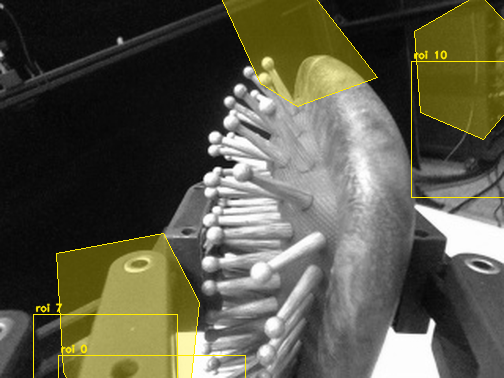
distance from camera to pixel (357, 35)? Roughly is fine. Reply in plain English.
Close to 128 cm.

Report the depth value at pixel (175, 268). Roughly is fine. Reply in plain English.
Pixel (175, 268) sits about 8 cm away.

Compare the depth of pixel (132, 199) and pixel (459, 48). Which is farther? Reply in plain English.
It's pixel (459, 48).

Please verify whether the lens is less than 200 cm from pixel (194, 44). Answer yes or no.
Yes.

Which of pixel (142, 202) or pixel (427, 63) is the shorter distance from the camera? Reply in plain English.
Pixel (142, 202).

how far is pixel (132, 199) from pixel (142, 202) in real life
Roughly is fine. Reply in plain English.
Around 3 cm.

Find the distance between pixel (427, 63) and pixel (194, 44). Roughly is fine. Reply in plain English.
Somewhere around 96 cm.

